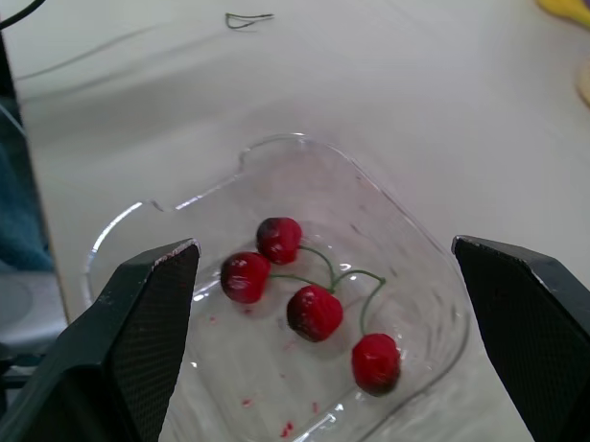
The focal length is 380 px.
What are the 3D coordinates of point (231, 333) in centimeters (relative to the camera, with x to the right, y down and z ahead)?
(-3.8, 6.7, 22.9)

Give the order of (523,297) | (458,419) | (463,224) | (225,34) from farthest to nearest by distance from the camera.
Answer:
(225,34)
(463,224)
(458,419)
(523,297)

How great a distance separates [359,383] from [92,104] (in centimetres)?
31.5

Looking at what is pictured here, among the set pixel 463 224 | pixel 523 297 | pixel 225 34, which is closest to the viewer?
pixel 523 297

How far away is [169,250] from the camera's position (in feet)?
0.283

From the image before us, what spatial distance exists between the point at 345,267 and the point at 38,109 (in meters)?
0.302

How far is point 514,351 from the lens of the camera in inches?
2.97

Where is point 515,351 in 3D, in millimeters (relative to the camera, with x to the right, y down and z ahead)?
(44, 26, 75)

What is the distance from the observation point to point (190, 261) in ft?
0.314

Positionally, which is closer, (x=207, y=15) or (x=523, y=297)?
(x=523, y=297)

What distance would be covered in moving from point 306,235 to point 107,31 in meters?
0.315

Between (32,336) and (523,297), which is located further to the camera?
(32,336)

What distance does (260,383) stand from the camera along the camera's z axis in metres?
0.215

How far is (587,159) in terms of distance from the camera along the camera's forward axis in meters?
0.294

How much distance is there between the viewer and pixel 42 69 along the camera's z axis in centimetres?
36.0

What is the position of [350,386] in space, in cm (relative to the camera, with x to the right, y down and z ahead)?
(3.1, 9.3, 21.3)

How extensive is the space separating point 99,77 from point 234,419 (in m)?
0.321

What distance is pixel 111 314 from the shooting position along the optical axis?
6.2 centimetres

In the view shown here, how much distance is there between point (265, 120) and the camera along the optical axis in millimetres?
318

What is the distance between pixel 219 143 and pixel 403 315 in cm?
19.0

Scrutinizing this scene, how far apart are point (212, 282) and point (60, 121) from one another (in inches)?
8.30

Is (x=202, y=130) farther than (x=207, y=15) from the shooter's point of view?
No

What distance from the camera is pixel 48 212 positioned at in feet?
0.911
